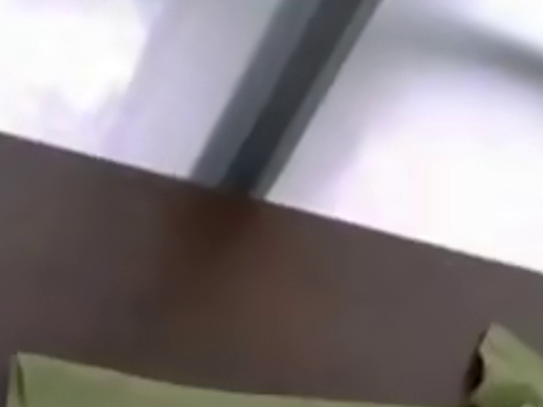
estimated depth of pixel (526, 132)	101.1 centimeters
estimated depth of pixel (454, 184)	102.4 centimeters
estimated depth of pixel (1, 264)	45.3 centimeters
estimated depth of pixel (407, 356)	58.8 centimeters
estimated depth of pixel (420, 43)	88.0 centimeters
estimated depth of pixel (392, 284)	66.6 centimeters
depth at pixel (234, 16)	76.2 centimeters
